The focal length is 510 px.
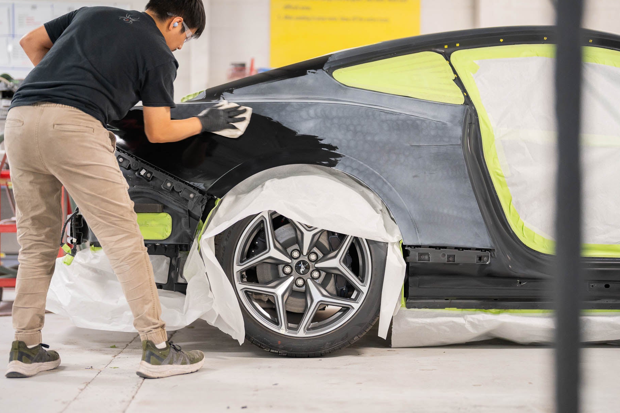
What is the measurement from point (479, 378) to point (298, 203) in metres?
0.91

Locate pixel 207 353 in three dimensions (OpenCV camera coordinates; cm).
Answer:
(-43, 61, 215)

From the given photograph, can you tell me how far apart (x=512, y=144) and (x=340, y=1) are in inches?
189

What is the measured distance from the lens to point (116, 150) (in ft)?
6.67

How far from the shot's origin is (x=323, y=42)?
630 centimetres

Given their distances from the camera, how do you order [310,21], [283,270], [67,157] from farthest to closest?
[310,21], [283,270], [67,157]

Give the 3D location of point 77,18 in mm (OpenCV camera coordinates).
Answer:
(-842, -682, 1865)

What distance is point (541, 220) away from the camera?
2.04m

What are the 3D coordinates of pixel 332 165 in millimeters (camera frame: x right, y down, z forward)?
(92, -164, 2052)

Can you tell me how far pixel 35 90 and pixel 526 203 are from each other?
187 centimetres

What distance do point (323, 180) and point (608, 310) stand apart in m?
1.29

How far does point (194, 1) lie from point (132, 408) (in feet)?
4.67

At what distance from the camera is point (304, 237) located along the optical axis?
6.57 ft

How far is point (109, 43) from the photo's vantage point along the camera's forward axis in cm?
177

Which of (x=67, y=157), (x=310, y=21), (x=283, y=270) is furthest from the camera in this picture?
(x=310, y=21)

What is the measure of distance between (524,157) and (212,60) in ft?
16.4

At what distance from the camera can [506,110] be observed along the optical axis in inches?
82.6

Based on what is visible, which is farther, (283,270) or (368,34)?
(368,34)

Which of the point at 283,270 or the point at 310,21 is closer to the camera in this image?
the point at 283,270

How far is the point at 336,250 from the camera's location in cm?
203

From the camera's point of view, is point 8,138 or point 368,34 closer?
point 8,138

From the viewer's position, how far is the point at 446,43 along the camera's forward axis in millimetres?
2170

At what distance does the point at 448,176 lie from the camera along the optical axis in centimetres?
204
